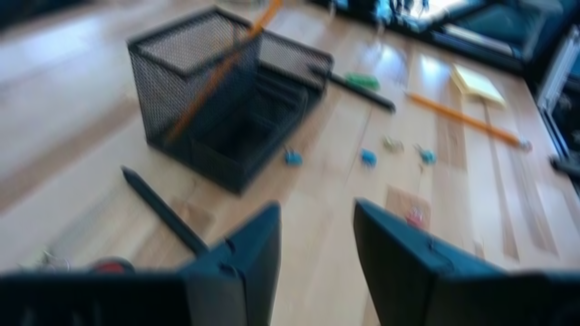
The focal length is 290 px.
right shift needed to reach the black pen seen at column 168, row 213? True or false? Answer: false
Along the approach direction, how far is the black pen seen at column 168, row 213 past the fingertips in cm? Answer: about 10.2 centimetres
